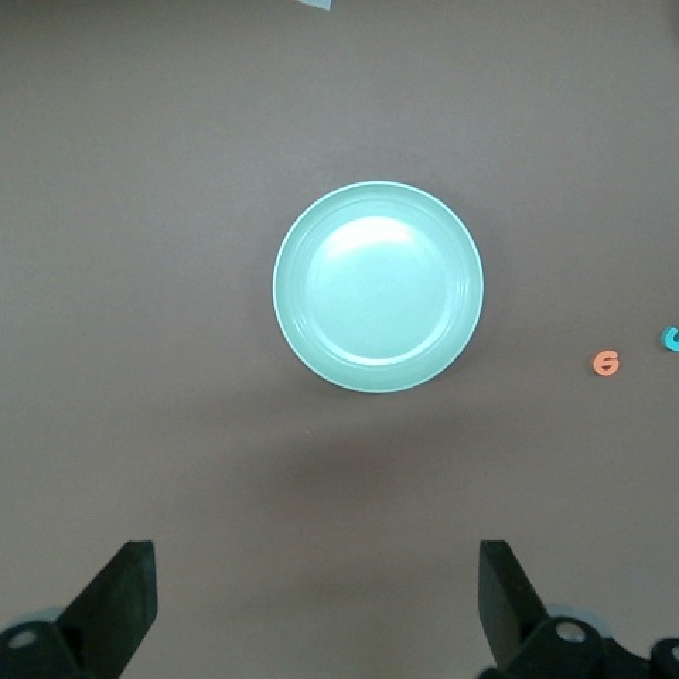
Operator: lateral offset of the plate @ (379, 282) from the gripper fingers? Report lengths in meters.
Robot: Right 0.035 meters.
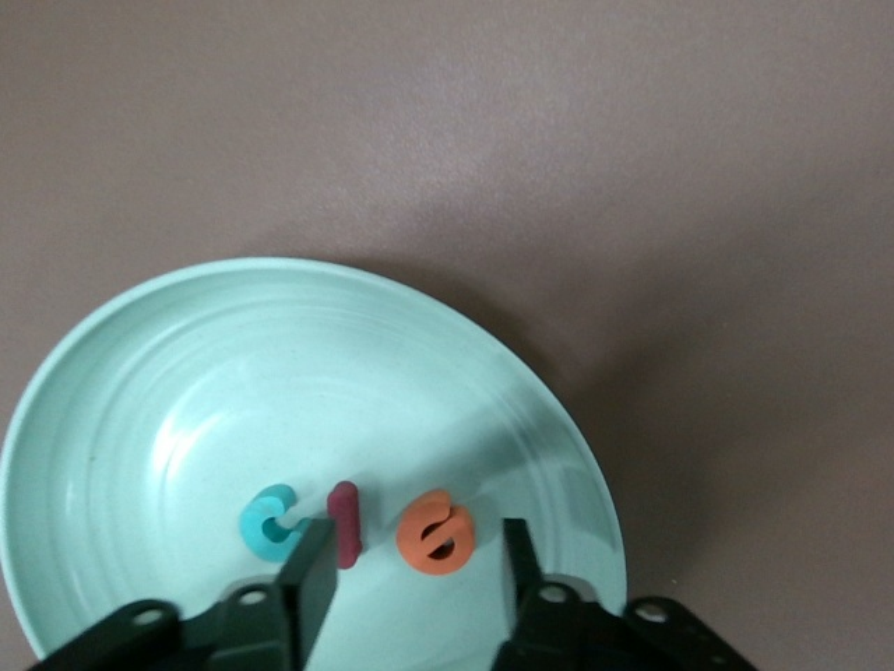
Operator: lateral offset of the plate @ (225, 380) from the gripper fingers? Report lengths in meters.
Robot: Left 0.061 meters.
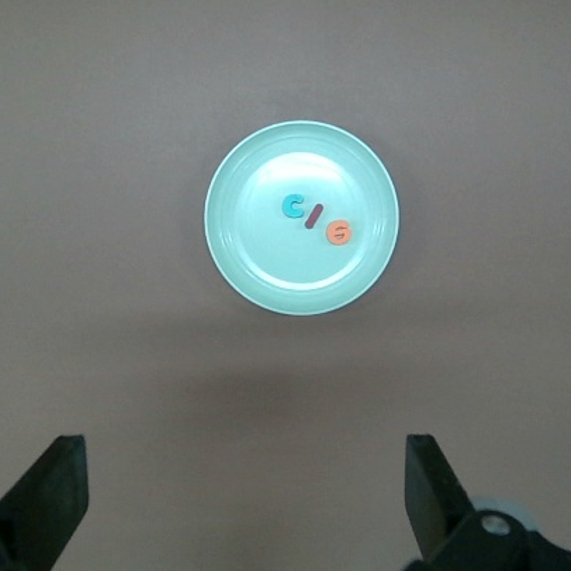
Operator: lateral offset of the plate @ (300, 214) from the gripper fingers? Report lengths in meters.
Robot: Right 0.029 meters.
